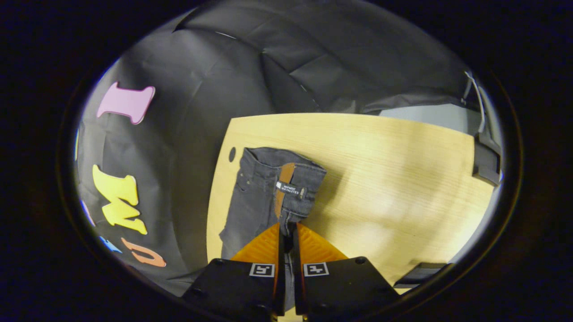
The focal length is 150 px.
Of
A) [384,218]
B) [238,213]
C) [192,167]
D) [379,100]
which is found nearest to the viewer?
[384,218]

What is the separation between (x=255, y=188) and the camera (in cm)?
31.2

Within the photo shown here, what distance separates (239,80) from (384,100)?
0.859 meters

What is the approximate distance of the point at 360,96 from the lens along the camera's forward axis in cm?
72.4

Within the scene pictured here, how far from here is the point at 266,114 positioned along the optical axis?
2.077 ft

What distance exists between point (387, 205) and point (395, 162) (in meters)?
0.058

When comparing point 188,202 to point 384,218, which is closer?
point 384,218

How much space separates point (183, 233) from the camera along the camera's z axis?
19.57 inches

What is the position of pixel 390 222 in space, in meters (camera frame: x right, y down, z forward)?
(0.120, 0.075, 0.121)

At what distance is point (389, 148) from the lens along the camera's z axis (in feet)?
0.465

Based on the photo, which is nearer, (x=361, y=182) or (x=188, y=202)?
(x=361, y=182)

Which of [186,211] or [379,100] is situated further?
[379,100]

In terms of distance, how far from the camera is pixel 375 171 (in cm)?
15.0

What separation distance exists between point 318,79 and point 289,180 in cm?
78.9

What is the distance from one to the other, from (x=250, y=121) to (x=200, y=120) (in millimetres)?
259

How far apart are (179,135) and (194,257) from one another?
2.580 feet

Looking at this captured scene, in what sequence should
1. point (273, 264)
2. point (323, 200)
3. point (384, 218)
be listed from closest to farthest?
point (273, 264) → point (384, 218) → point (323, 200)

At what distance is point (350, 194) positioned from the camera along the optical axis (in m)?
0.168

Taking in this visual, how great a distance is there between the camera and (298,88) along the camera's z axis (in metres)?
0.734

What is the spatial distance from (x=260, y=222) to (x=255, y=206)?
0.141ft

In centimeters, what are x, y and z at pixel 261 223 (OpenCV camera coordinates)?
(-5.3, 13.8, 27.2)

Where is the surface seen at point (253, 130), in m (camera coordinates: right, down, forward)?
(-0.098, -0.115, 0.390)

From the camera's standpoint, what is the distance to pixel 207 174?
0.569m
